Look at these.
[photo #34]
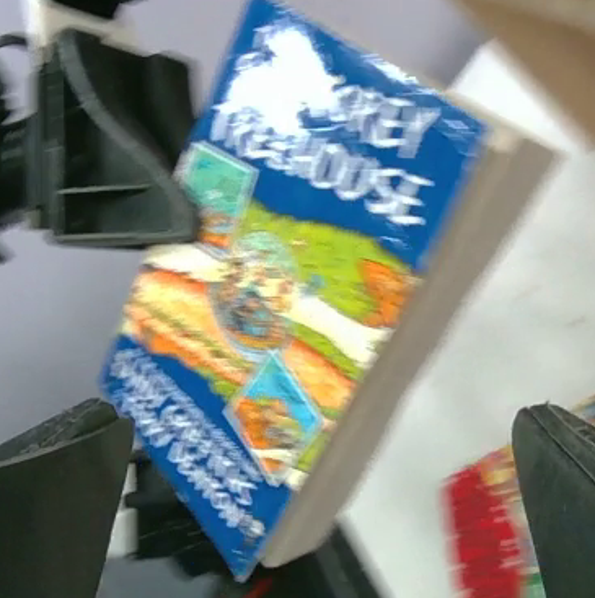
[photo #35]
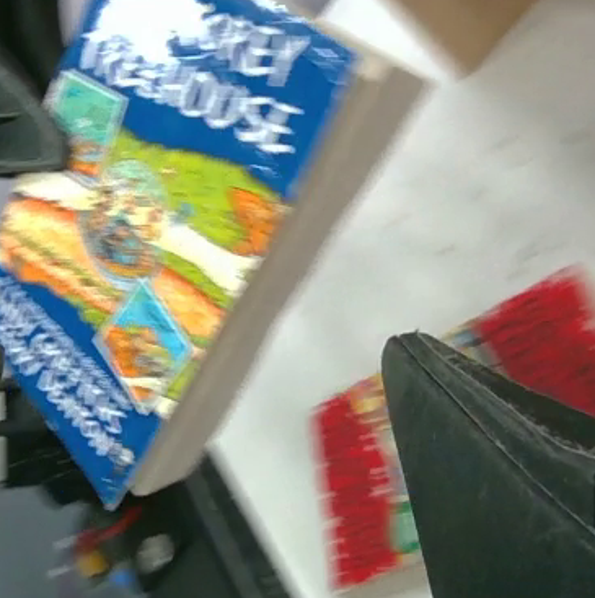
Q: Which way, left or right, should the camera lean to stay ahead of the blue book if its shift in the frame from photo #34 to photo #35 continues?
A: left
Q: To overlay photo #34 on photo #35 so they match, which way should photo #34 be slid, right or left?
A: left
